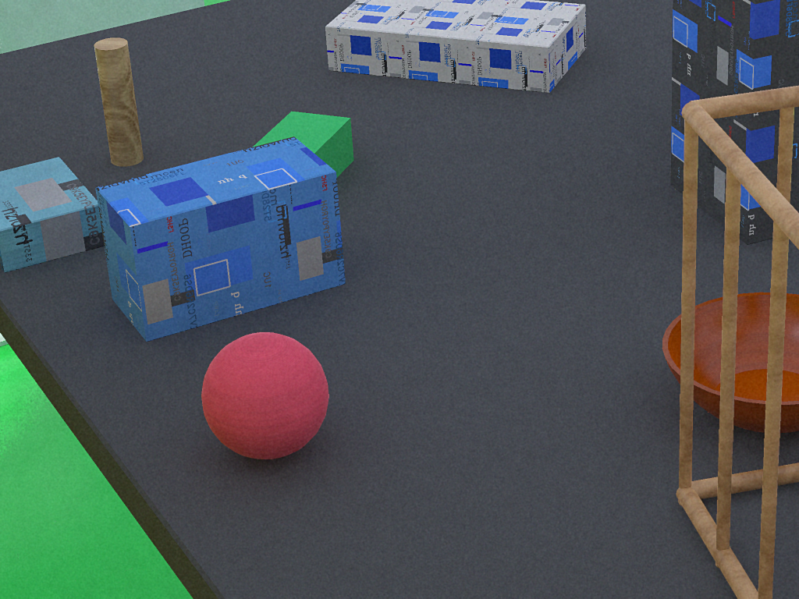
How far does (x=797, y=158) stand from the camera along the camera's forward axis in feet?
3.810

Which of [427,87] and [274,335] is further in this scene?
[427,87]

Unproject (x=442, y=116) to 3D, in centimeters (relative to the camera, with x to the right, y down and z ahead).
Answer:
(3.2, -13.4, 137.9)

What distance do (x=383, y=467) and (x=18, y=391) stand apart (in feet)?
4.753

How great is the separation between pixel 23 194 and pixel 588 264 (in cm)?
37.2

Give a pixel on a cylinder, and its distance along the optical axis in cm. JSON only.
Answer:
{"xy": [118, 101], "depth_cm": 131.2}

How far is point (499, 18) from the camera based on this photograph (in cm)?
144.2

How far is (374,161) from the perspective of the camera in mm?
1318

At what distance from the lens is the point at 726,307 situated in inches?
32.54

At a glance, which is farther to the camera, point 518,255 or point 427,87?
point 427,87

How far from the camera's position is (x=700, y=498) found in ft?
3.054

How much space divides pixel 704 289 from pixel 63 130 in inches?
20.54

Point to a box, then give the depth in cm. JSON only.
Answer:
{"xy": [459, 41], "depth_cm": 141.2}

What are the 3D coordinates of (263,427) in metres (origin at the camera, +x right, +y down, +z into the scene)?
(-0.069, 0.065, 0.962)

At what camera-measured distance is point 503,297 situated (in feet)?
3.732

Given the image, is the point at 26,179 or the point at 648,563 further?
the point at 26,179

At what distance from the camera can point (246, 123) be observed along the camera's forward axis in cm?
138.9

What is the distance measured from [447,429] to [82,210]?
32.7 cm

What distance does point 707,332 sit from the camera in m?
1.040
